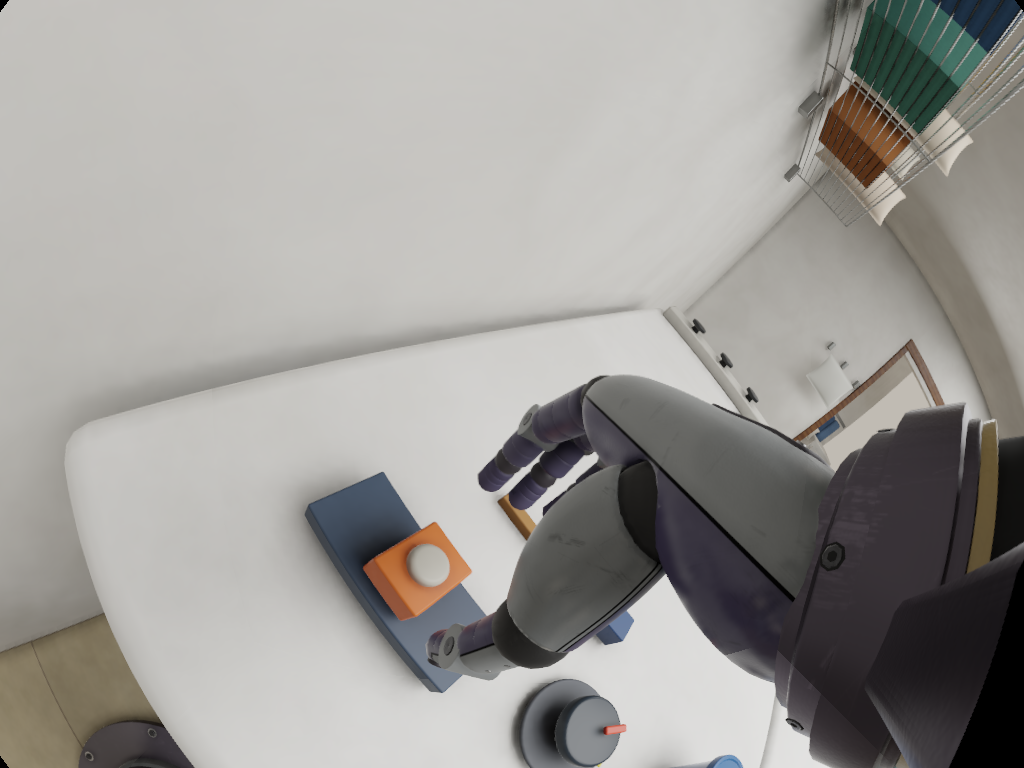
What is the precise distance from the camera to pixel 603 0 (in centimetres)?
21.4

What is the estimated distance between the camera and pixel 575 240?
63.4 centimetres

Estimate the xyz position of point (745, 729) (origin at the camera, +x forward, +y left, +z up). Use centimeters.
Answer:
(32.3, -34.9, -51.6)

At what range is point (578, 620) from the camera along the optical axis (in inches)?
3.03

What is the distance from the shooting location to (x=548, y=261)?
642 mm

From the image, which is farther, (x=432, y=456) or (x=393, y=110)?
(x=432, y=456)

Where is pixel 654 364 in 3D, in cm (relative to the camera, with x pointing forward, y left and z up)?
(93.6, -36.7, 5.0)

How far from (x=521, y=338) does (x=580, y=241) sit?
0.720ft

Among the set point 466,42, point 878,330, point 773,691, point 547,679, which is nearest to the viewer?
point 466,42

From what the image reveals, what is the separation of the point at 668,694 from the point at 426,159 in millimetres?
624

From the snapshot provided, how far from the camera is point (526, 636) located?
83 millimetres

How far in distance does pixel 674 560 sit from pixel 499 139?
387 mm

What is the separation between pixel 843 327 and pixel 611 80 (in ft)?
10.506

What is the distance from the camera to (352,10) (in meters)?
0.140

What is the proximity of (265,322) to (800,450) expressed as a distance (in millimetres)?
416

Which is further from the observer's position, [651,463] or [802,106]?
[802,106]

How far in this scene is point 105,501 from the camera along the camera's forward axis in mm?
145

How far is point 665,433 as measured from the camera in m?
0.080

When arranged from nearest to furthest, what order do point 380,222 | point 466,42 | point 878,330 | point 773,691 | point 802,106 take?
point 466,42, point 380,222, point 773,691, point 802,106, point 878,330

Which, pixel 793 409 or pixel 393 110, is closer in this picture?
pixel 393 110

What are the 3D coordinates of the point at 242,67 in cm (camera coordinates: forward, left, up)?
(12.9, 16.0, 18.8)

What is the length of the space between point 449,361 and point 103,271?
0.385m

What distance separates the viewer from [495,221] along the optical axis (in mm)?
449
